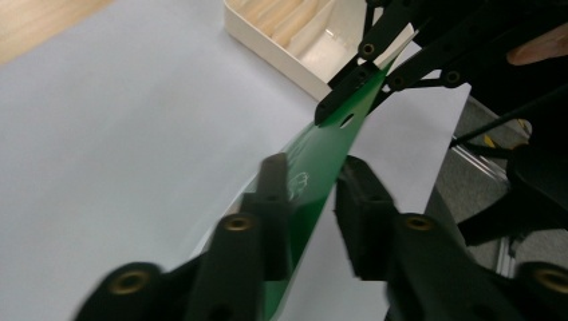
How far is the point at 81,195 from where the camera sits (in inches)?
11.09

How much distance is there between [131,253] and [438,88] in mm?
524

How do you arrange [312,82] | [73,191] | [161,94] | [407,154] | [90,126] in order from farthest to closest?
[407,154] > [312,82] > [161,94] > [90,126] > [73,191]

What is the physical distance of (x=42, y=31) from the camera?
331 mm

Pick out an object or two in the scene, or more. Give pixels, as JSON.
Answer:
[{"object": "green pouch", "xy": [322, 154]}]

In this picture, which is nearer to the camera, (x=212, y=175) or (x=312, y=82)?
(x=212, y=175)

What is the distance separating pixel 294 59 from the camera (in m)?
0.36

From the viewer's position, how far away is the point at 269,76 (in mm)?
399

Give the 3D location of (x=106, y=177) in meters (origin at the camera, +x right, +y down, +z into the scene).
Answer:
(-0.181, 0.017, 0.294)

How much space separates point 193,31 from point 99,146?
194mm

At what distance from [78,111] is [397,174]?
1.304 feet

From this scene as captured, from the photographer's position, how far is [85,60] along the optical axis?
33.0 cm

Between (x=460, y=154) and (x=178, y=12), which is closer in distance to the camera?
(x=178, y=12)

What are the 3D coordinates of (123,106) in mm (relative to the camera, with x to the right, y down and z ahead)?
(-180, -61, 325)

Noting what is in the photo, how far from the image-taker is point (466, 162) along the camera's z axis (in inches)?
48.99

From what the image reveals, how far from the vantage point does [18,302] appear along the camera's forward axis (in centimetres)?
24.1

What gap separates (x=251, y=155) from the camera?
35.0 centimetres

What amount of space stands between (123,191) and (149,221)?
0.131 feet
